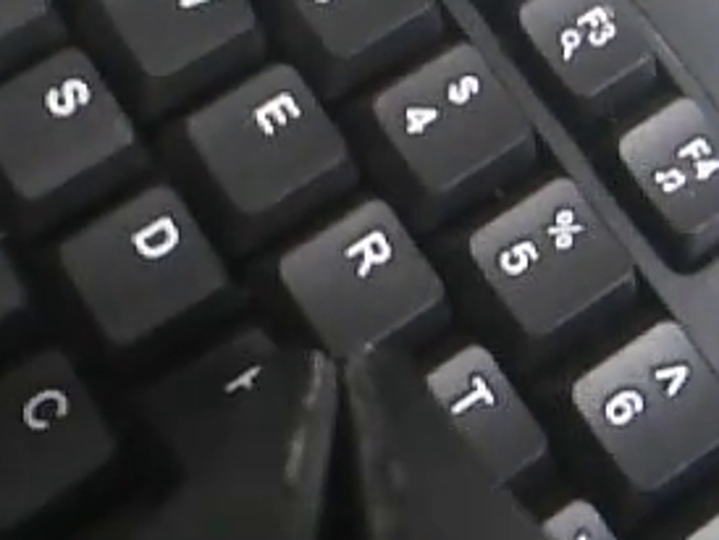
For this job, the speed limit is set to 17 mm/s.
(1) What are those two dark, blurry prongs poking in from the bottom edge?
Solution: gripper fingers
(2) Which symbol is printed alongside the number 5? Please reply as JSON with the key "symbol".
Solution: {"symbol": "%"}
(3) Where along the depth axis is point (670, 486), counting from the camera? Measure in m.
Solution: 0.140 m
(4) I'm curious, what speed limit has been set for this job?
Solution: The speed limit is 17 mm/s.
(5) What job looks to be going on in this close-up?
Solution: reaching for a keyboard key
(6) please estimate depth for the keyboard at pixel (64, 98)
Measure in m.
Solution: 0.143 m
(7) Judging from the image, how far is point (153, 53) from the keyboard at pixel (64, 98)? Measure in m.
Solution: 0.011 m
